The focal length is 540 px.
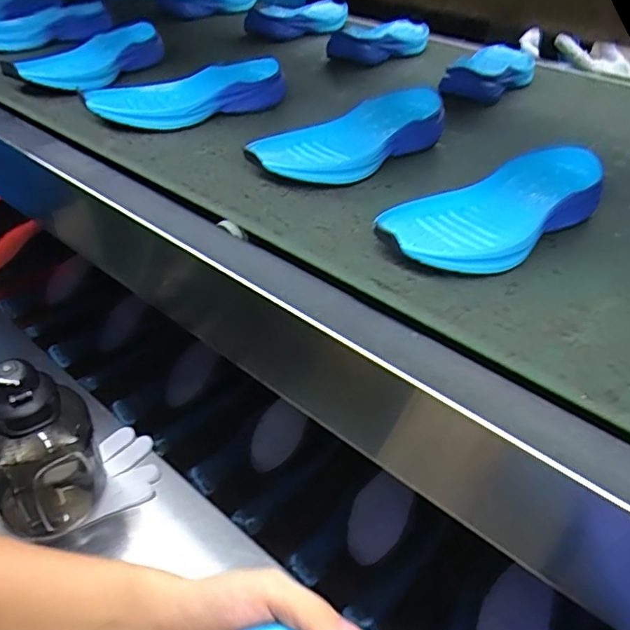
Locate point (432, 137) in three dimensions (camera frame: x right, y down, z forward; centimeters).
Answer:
(13.4, -20.3, 61.6)

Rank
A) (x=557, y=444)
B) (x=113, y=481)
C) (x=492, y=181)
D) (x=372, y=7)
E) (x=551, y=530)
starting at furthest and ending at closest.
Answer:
(x=372, y=7), (x=113, y=481), (x=551, y=530), (x=492, y=181), (x=557, y=444)

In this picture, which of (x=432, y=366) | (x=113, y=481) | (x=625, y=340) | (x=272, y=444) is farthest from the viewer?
(x=272, y=444)

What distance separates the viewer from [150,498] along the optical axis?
0.718 metres

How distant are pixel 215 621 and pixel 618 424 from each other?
0.248m

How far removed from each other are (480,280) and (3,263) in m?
1.080

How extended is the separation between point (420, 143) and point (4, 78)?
501mm

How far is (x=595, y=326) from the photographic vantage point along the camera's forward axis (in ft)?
1.283

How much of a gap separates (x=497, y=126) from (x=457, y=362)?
0.466 metres

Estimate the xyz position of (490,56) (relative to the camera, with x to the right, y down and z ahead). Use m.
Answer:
(0.287, -0.424, 0.886)

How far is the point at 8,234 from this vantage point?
3.698 ft

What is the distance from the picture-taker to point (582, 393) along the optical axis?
33.9cm

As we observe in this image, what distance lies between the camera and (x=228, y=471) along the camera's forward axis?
819 millimetres

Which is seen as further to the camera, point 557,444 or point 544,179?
point 544,179

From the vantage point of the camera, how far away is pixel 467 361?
0.350 metres

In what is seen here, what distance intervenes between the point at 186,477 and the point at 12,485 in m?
0.241

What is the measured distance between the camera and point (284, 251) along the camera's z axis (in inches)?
17.45

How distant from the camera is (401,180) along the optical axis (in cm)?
56.0

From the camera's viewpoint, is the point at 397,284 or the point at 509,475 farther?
the point at 509,475

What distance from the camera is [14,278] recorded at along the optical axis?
1158mm

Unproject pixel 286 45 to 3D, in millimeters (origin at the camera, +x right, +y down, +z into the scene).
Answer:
(-50, -466, 925)

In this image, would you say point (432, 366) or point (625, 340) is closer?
point (432, 366)

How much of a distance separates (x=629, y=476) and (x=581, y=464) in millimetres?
24
